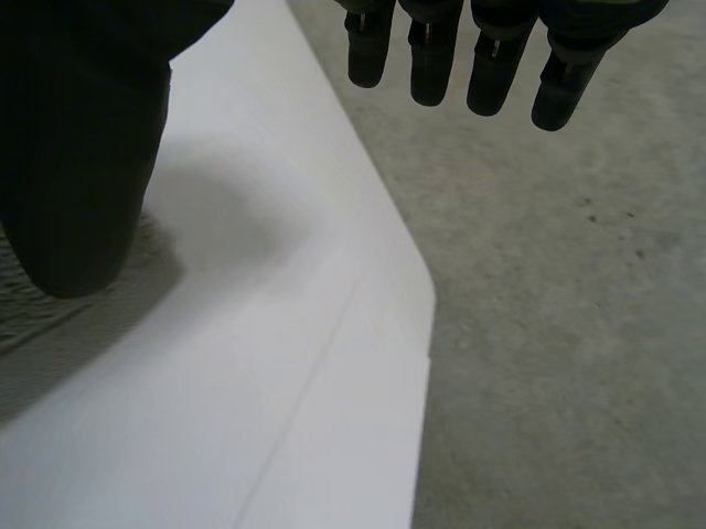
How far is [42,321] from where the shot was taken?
135 millimetres

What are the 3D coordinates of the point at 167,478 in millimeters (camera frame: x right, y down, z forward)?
(-63, 76, 150)

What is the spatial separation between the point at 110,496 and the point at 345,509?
0.436ft

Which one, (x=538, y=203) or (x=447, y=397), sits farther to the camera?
(x=447, y=397)

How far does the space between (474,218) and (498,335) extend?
0.18m

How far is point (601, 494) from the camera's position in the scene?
685 millimetres

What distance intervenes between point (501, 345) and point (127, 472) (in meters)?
0.56

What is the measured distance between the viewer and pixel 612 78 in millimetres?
459

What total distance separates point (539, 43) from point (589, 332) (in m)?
0.37

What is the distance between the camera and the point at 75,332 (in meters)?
0.14

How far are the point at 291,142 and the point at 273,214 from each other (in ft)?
0.32

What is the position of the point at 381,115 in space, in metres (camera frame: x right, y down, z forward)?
(0.039, -0.179, 0.533)

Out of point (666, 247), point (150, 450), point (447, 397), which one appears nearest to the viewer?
point (150, 450)

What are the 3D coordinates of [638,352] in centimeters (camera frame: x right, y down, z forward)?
(38.6, 12.2, 57.5)

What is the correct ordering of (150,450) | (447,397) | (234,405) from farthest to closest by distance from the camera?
(447,397) > (234,405) > (150,450)

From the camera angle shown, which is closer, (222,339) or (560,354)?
(222,339)

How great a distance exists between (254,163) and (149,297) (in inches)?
5.44

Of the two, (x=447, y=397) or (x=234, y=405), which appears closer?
(x=234, y=405)

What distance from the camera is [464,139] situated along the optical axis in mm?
520

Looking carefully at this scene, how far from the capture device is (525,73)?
0.48 meters

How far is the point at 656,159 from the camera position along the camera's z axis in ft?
1.57

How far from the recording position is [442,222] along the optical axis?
0.57 meters

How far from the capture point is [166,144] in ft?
0.71
